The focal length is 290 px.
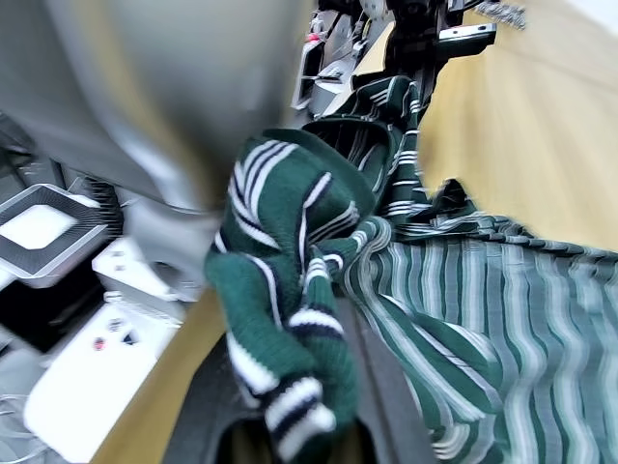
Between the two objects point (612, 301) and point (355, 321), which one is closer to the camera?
point (355, 321)

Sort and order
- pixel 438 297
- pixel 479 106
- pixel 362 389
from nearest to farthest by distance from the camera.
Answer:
pixel 362 389 < pixel 438 297 < pixel 479 106

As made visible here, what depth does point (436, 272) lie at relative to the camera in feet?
0.760

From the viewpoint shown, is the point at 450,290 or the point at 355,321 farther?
the point at 450,290

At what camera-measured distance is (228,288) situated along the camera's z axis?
0.061 meters

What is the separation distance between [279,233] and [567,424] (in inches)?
8.08

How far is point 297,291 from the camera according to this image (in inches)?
2.58

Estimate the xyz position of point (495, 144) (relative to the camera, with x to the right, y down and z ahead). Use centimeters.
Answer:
(24.8, -13.9, 38.8)

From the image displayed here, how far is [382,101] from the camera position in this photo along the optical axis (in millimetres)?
242

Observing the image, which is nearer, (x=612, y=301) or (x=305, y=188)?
(x=305, y=188)

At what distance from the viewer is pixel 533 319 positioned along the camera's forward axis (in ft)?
0.691

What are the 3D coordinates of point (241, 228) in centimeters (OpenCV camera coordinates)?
(-1.7, -0.5, 7.3)

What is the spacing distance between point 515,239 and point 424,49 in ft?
0.589

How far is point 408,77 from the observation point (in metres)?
0.272

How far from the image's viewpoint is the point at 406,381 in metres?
0.062

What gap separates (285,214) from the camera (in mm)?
71

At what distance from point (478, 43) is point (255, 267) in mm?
320

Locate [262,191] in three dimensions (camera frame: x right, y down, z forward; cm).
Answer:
(-1.2, -1.4, 7.3)

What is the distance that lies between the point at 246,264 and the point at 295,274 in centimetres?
1.1

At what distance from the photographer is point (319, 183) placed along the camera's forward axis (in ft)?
0.262

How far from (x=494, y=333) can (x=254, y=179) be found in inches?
7.94

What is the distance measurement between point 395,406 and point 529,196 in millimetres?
368

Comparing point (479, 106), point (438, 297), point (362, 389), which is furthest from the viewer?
point (479, 106)
